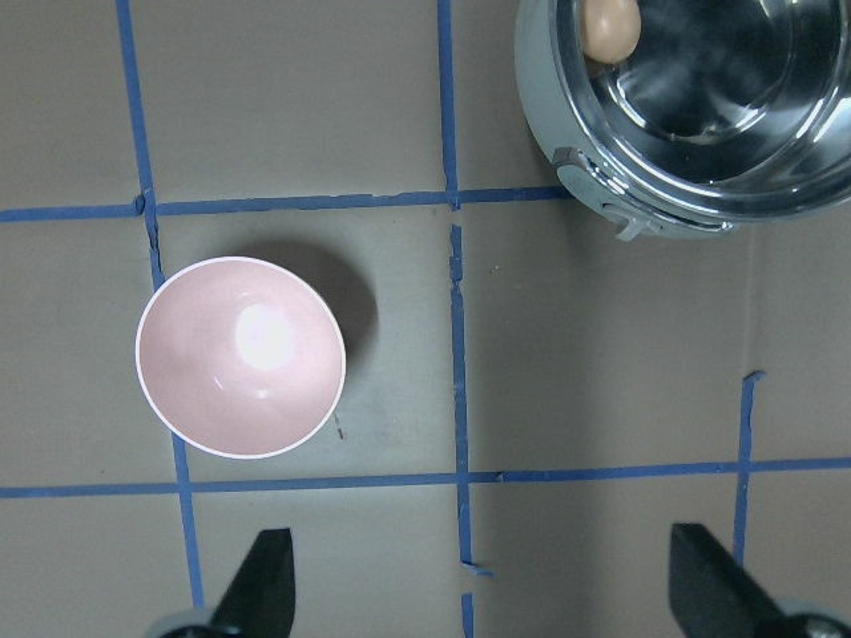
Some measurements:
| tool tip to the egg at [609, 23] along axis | 0.254 metres |
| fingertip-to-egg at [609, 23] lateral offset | 0.099 metres right |
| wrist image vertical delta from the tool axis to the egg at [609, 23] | 0.218 metres up |
